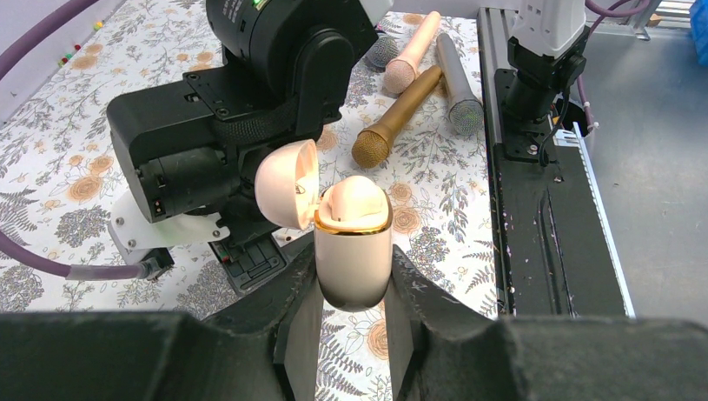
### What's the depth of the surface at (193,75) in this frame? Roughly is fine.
21 centimeters

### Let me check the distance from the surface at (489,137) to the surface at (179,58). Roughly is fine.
54 centimeters

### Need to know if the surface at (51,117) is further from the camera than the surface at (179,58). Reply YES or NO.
NO

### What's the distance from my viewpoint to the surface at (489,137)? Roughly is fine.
55 centimeters

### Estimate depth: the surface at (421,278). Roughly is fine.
10 centimeters

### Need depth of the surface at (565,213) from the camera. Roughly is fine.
46 centimeters

